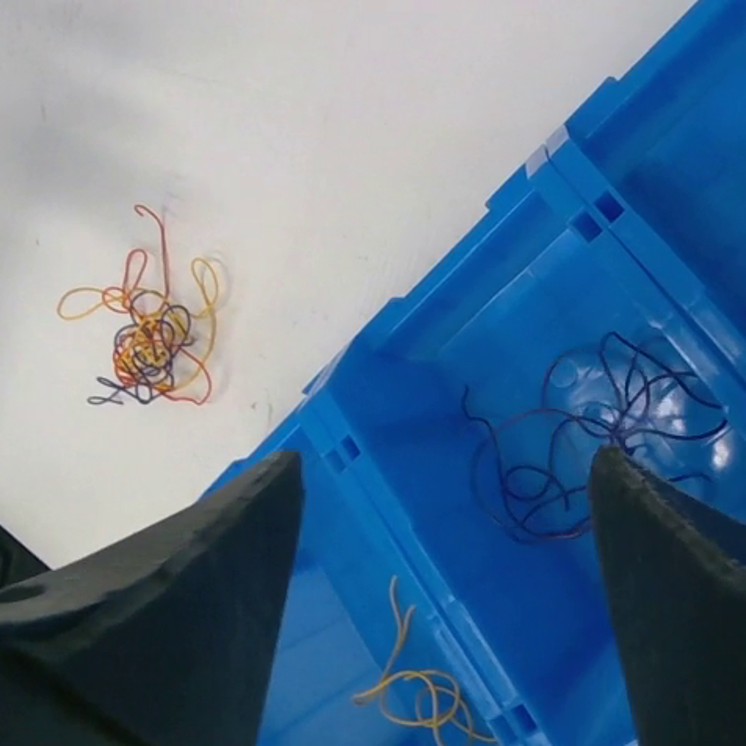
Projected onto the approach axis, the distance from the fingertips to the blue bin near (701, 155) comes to 22.3 cm.
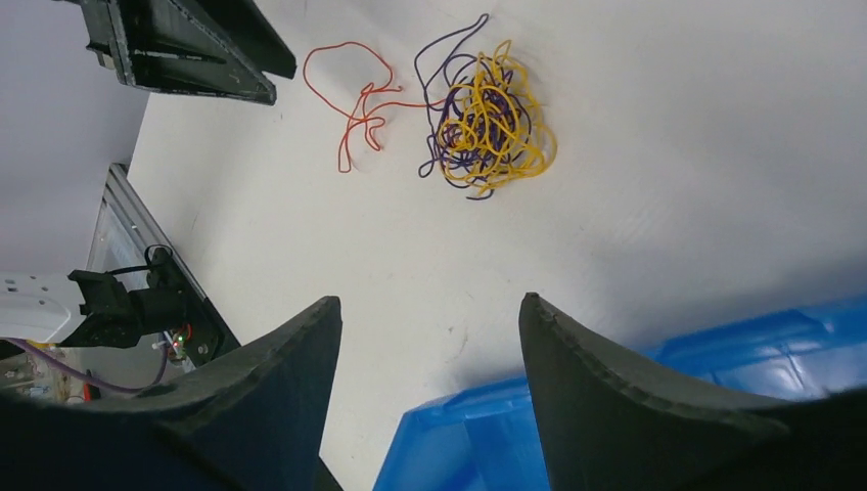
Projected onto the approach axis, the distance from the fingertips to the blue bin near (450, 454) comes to 1.7 cm.
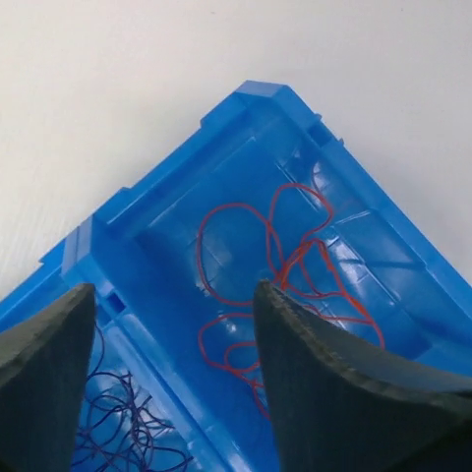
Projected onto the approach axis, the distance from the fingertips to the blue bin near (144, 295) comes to 6.3 cm.
